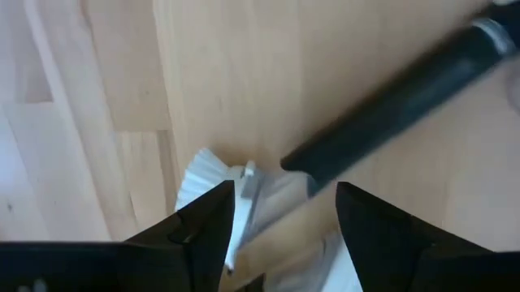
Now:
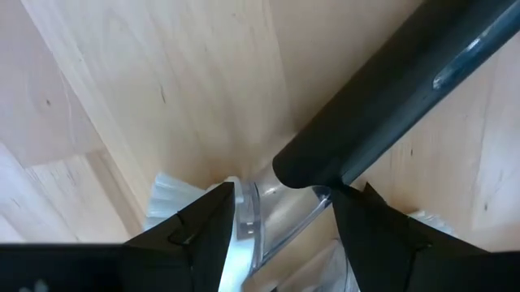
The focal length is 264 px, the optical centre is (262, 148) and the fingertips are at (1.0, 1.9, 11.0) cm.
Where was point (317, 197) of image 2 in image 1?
[308, 189]
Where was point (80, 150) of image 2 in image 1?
[154, 127]
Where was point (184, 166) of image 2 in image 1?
[220, 150]
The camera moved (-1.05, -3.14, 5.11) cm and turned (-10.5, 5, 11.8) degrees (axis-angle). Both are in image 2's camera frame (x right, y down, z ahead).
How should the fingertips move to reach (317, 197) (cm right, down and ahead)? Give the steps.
In image 1: (308, 189)
Lens distortion: small
Corrected for the turn = (308, 189) rotated by (10.5, -5, -11.8) degrees = (287, 133)
Shift in y = 133 - 197 = -64 px
Pixels from centre = 133 - 148 = -15 px
Depth = (focal length * move down - pixels from centre * move ahead) / shift = (264 * (-3.14) - (-15) * 5.11) / (-64) = (-828.96 - (-76.65)) / (-64) = -752.31 / (-64) = 11.8 cm
Right of the camera = (x - centre x) * depth / focal length = (317 - 262) * 11.8 / 264 = 2.5 cm
Down from the camera = (y - centre y) * depth / focal length = (197 - 148) * 11.8 / 264 = 2.2 cm
From the fingertips = (right, down, depth) - fingertips = (2.5, 2.2, 11.8) - (1.0, 1.9, 11.0) = (1.5, 0.3, 0.8) cm
Between the fingers? maybe
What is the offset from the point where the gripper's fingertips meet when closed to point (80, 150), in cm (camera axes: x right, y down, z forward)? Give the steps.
In image 1: (154, 127)
Lens distortion: small
Corrected for the turn = (154, 127) rotated by (10.5, -5, -11.8) degrees = (116, 102)
Shift in y = 102 - 150 = -48 px
Pixels from centre = 102 - 148 = -46 px
Depth = (focal length * move down - pixels from centre * move ahead) / shift = (264 * (-3.14) - (-46) * 5.11) / (-48) = (-828.96 - (-235.06)) / (-48) = -593.9 / (-48) = 12.4 cm
Right of the camera ~ -8.7 cm
Down from the camera ~ 0.1 cm
From the fingertips = (right, down, depth) - fingertips = (-8.7, 0.1, 12.4) - (1.0, 1.9, 11.0) = (-9.7, -1.8, 1.4) cm
Between the fingers? no
